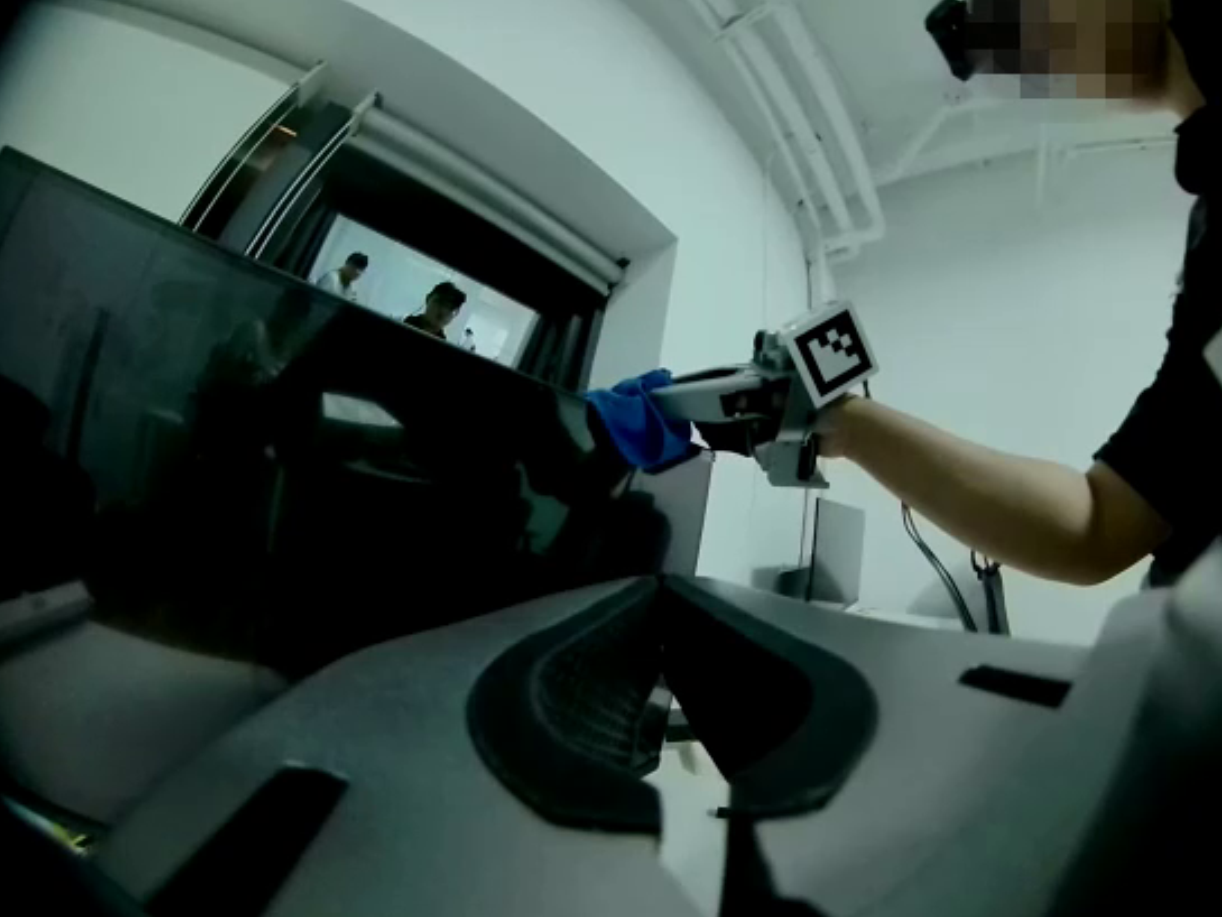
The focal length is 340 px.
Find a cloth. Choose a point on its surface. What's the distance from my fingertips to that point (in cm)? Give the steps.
Where the fingertips would meet: at (683, 572), depth ~ 11.0 cm
Cloth: at (644, 420), depth ~ 27.7 cm
Ahead = object depth - fingertip depth = 27.7 - 11.0 = 16.7 cm
Right of the fingertips ~ -2.1 cm
Down from the fingertips ~ -5.1 cm
Distance = sqrt(ahead**2 + right**2 + down**2) = sqrt(16.7**2 + (-2.1)**2 + (-5.1)**2) = 17.6 cm
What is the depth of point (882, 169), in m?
1.49
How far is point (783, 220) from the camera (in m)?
1.54
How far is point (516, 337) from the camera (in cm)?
96.5
